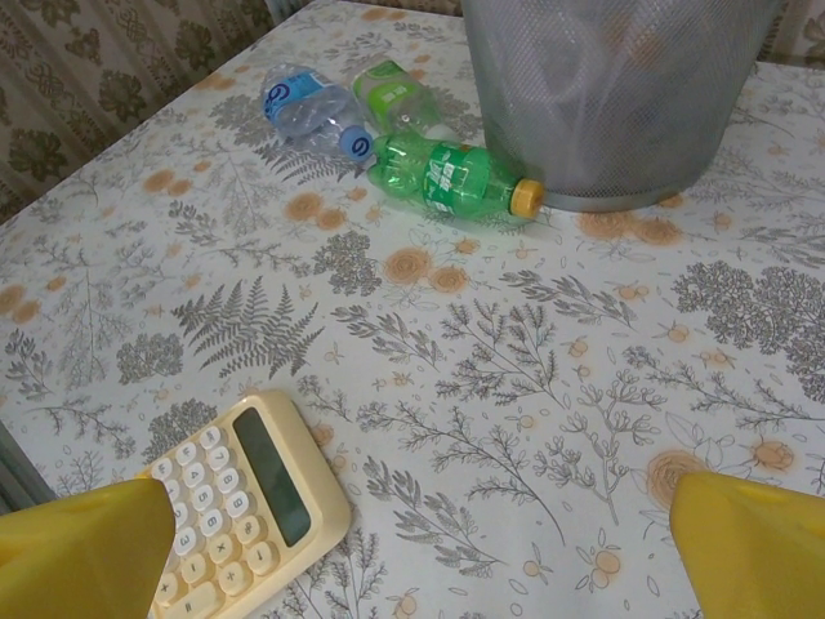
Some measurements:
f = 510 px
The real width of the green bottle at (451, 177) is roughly 5.8 cm.
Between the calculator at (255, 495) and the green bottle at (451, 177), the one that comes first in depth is the calculator.
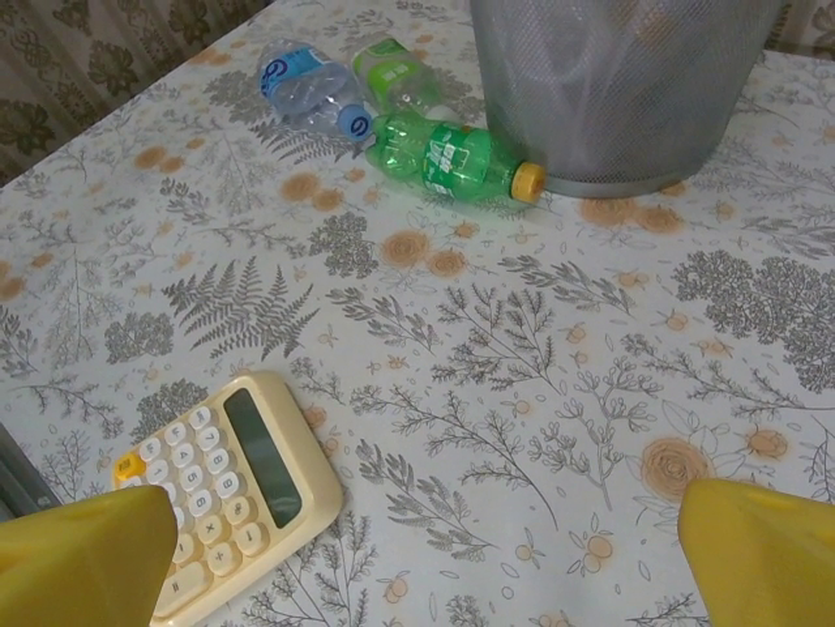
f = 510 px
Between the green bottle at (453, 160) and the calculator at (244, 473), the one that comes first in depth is the calculator.
